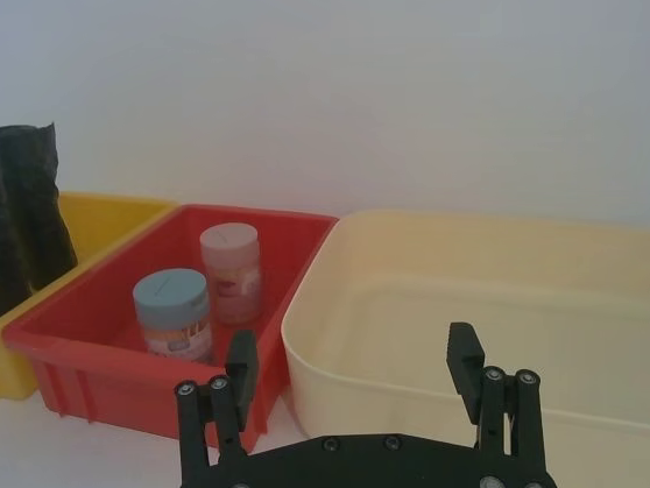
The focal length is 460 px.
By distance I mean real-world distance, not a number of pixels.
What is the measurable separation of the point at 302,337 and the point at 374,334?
0.086m

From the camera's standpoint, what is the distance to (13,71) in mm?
535

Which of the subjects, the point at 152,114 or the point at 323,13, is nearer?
the point at 323,13

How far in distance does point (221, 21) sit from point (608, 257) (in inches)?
16.49

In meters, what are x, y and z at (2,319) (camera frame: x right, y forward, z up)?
(-0.215, 0.305, -0.051)

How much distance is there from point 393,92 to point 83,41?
0.342m

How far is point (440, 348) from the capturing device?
0.361 m

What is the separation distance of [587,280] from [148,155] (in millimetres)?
483

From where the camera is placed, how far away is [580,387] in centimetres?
32.3

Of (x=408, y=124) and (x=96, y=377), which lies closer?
(x=96, y=377)

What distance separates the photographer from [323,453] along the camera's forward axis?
11.0cm

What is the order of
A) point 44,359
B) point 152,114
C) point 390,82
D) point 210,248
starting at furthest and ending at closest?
point 152,114
point 390,82
point 210,248
point 44,359

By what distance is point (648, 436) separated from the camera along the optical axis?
206mm

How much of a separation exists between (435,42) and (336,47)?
90 mm

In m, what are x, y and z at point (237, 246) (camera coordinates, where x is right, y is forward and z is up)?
(-0.068, 0.356, -0.002)

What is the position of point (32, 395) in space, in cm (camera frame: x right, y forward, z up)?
(-21.2, 33.3, -11.0)

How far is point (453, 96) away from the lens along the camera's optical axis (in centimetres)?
41.4

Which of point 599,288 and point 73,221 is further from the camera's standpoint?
point 73,221

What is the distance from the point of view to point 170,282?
0.305 metres

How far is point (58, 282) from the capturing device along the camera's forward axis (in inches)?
13.31

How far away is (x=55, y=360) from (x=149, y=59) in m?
0.337

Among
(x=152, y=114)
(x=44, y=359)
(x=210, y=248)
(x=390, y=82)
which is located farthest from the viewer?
(x=152, y=114)

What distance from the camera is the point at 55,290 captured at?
0.329 metres
